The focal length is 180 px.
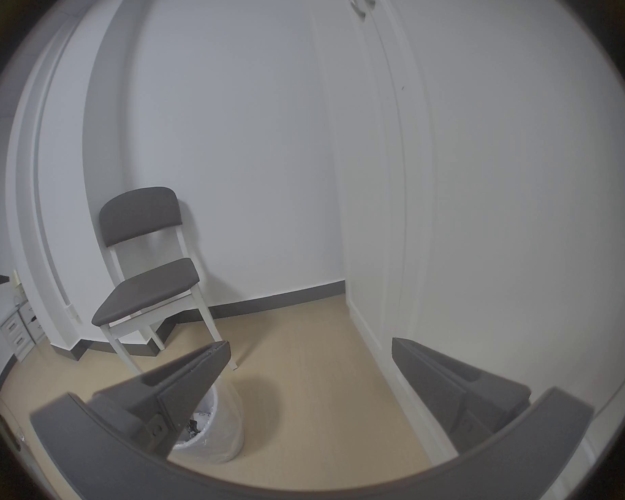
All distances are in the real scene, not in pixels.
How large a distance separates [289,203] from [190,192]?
49.8 centimetres

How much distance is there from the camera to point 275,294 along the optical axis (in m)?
0.98

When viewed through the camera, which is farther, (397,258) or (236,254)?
(236,254)

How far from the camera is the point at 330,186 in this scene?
0.85 meters

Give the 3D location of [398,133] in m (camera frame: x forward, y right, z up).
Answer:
(0.265, 0.155, 0.209)

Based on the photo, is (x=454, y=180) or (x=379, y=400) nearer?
(x=454, y=180)

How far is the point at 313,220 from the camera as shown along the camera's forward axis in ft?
2.93

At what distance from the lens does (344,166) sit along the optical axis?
0.55 metres

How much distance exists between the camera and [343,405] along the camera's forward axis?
1.467 ft

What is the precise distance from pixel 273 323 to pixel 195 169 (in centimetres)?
87.2

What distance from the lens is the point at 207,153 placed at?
695 millimetres

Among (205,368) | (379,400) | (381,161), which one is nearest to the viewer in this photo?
(205,368)

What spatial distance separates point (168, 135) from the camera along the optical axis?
2.025 ft

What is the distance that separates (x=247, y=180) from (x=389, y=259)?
0.71m

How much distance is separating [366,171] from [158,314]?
728 mm

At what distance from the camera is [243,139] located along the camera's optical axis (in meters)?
0.71

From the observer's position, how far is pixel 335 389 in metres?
0.51

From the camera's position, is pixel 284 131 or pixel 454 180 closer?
pixel 454 180

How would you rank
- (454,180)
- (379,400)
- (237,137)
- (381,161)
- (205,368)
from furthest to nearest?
(237,137), (379,400), (381,161), (454,180), (205,368)

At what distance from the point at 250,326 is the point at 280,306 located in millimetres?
211

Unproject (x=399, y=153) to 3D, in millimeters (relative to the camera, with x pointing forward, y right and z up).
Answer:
(279, 158, 176)

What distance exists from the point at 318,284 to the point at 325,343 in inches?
14.28

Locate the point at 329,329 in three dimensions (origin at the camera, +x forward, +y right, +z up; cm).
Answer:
(80.0, 8.5, -37.9)
